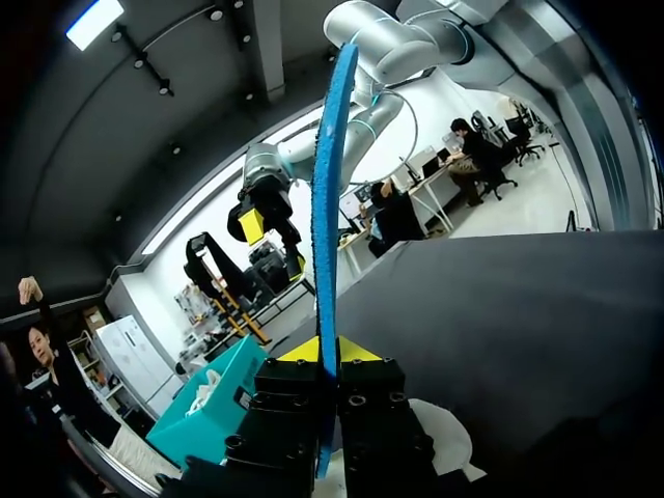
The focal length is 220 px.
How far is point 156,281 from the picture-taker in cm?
284.3

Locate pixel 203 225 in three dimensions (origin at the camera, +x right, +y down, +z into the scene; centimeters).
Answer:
(-192.6, -43.7, 292.3)

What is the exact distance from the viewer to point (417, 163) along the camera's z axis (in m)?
3.12

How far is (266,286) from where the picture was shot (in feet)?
8.61

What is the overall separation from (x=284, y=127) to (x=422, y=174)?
2139mm

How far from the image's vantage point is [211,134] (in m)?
2.48

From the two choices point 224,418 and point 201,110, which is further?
point 201,110

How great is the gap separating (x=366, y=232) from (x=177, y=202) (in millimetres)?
2573

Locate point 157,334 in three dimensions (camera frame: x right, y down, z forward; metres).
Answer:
(-2.633, 1.220, 2.390)

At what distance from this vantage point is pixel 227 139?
8.315 feet

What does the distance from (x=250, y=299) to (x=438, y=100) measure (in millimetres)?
4884

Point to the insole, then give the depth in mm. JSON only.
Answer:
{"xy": [330, 187], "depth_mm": 73}

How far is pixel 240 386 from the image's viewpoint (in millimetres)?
385

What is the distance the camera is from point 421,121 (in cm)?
325.4

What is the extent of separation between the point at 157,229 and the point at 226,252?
1.15 m

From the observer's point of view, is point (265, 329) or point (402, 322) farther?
point (265, 329)

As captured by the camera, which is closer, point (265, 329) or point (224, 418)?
point (224, 418)

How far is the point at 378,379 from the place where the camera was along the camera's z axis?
72 mm
